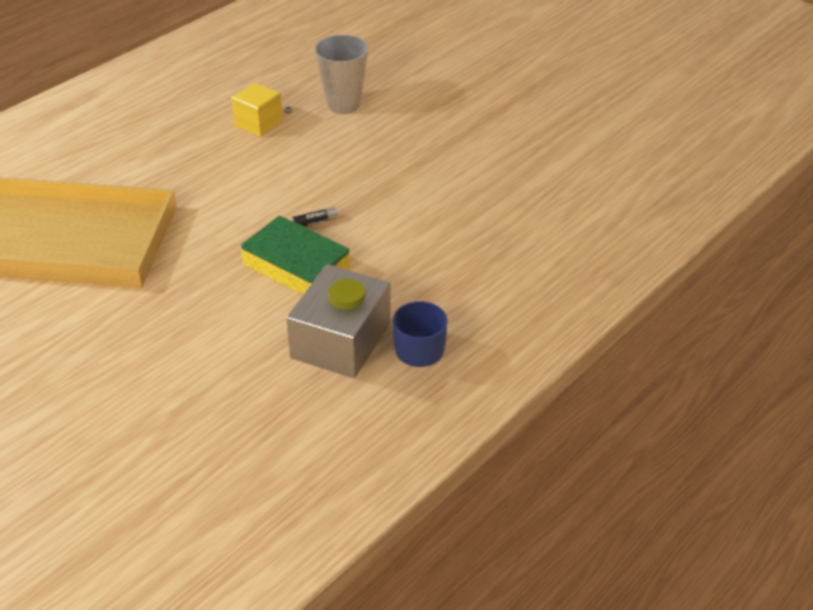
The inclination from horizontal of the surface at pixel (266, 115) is 90°.
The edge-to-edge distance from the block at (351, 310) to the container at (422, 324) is 15 mm.
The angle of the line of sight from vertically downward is 47°.
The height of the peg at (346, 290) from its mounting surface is 9 mm.
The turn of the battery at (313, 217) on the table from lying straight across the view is 22°.
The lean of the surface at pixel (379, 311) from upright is 1°.
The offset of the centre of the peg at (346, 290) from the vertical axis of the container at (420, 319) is 72 mm.
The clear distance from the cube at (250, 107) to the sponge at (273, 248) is 192 mm.
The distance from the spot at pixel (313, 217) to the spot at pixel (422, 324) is 206 mm.
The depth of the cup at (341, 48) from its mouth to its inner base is 77 mm.
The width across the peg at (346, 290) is 35 mm.
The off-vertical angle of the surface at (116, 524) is 90°.
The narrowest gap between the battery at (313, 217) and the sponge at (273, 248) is 13 mm.
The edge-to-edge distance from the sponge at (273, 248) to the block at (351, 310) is 16 mm.
